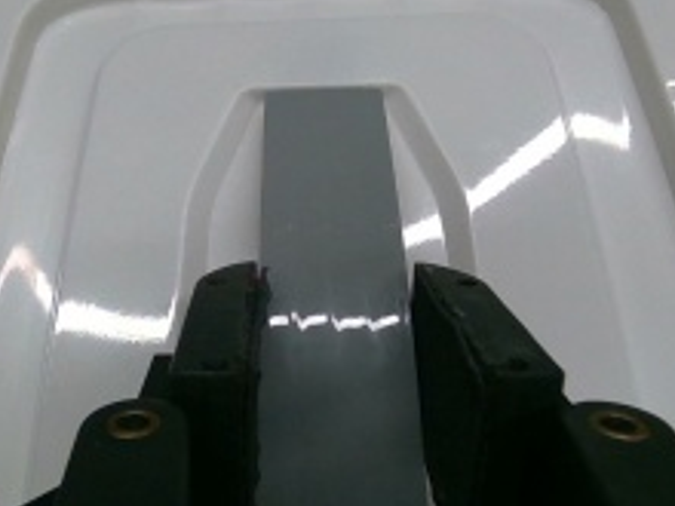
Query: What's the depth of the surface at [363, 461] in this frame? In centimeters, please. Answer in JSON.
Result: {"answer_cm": 10.4}
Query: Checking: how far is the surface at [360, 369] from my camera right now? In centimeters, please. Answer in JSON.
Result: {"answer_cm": 11.8}
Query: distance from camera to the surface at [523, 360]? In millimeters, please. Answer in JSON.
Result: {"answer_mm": 85}
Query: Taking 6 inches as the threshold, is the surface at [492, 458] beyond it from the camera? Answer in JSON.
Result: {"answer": false}
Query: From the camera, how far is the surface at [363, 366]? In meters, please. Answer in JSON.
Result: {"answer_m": 0.119}
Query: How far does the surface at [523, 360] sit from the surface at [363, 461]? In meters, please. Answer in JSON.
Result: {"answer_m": 0.033}
